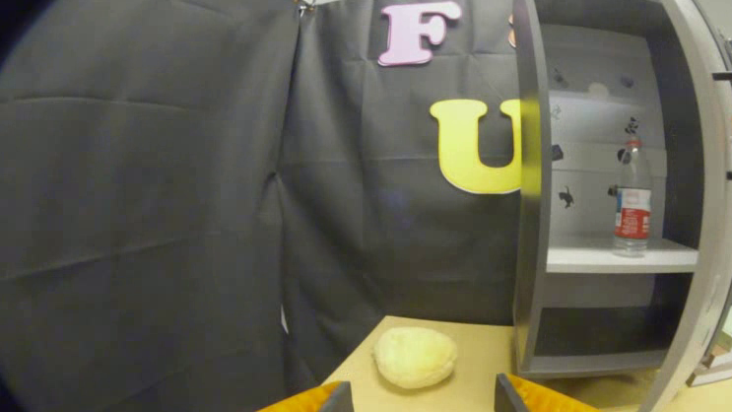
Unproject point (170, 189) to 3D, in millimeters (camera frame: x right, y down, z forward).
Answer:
(-529, -59, 730)

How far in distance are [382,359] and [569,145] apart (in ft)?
2.33

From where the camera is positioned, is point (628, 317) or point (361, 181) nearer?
point (628, 317)

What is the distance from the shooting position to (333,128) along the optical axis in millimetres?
1018

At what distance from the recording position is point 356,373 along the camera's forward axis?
0.67 m

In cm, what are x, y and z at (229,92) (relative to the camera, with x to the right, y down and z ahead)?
(-44.4, -40.5, 86.9)

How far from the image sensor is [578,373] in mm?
371

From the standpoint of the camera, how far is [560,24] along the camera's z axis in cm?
59.1

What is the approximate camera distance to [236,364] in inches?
32.39

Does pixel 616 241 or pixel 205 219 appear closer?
pixel 616 241

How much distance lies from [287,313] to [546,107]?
1047 mm

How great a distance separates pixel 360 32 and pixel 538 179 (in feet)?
3.23

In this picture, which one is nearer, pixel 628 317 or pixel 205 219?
pixel 628 317

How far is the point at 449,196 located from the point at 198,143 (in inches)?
29.47

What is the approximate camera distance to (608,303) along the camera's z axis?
0.57m

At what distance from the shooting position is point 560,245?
52.4 cm

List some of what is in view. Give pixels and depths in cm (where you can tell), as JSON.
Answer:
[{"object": "grey cabinet", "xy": [530, 163]}, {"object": "bottle", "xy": [632, 209], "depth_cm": 38.6}]

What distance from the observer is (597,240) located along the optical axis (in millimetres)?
539
